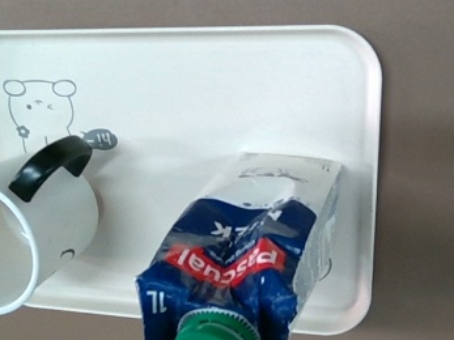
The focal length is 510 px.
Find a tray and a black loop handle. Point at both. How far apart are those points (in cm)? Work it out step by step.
Tray: pixel (169, 101), depth ≈ 35.5 cm
Black loop handle: pixel (69, 153), depth ≈ 32.6 cm
Gap across the image ≈ 7.0 cm
Depth gap = 35.5 - 32.6 = 2.9 cm
Straight-line distance = √(gap across the image² + depth gap²) = √(7.0² + 2.9²) = 7.6 cm
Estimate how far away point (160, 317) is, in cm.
17.7
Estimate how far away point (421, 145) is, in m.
0.333
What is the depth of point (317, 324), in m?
0.378
